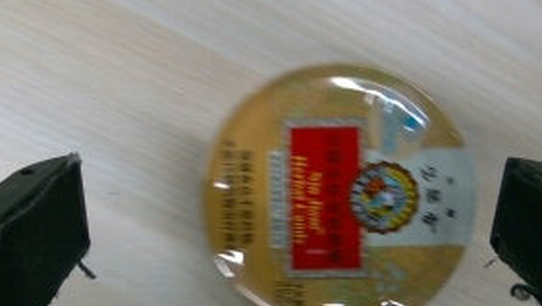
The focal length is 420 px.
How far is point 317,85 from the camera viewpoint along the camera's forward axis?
0.341 ft

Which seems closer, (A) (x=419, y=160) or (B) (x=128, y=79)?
(A) (x=419, y=160)

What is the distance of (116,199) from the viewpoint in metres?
0.129

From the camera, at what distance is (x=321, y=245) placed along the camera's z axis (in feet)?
0.347

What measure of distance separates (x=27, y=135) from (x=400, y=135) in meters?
0.111

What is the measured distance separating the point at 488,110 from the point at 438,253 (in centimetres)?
5.0

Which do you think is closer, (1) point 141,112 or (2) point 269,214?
(2) point 269,214

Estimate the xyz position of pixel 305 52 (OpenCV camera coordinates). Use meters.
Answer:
(0.010, -0.031, 0.128)

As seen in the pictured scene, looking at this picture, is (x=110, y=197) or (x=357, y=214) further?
(x=110, y=197)

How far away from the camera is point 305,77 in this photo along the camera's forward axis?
0.104 meters

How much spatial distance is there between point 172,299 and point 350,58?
0.093 metres

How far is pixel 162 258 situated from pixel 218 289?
20 mm

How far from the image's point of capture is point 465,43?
5.05 inches

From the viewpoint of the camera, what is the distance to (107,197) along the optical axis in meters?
0.129

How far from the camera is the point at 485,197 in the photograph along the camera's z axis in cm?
13.0

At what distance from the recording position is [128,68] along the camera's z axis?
0.128 meters

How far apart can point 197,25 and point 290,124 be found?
0.048 meters

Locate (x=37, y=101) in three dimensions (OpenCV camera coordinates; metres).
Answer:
(-0.073, -0.016, 0.128)

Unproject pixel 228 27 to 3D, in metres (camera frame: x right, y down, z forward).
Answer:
(-0.013, -0.038, 0.127)

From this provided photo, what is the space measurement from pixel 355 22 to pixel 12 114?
111 millimetres

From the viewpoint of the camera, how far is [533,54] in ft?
0.422
